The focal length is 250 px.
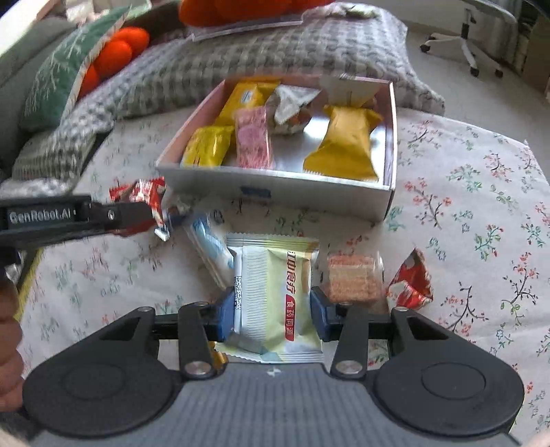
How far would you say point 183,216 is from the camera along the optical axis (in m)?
0.257

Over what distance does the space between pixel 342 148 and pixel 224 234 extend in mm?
132

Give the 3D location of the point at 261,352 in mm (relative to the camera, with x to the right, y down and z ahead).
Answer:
(-5, 57, 114)

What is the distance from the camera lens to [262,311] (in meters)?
0.119

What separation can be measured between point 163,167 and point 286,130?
0.467 feet

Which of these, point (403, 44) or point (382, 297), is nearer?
point (382, 297)

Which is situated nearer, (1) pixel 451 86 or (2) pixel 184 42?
(2) pixel 184 42

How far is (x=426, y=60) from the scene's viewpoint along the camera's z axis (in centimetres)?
98.7

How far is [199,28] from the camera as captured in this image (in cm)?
39.4

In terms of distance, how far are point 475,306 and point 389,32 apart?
0.518 m

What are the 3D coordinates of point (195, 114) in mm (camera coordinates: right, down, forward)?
(-100, -156, 300)

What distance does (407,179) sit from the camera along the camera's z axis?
0.236 metres

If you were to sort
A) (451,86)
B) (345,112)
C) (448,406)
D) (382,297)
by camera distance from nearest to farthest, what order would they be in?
(448,406)
(382,297)
(345,112)
(451,86)

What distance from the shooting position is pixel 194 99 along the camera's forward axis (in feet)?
1.253

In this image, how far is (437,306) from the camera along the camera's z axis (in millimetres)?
170

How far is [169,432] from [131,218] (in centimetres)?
12.2

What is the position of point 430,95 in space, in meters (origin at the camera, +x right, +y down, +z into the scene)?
(0.229, -0.201, 0.278)

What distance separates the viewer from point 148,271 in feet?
0.798

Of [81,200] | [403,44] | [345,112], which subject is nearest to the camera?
[81,200]

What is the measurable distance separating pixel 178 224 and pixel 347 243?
17.2 centimetres

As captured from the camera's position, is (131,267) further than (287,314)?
Yes

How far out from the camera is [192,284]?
22.6 centimetres

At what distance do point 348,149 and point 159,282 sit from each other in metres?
0.222
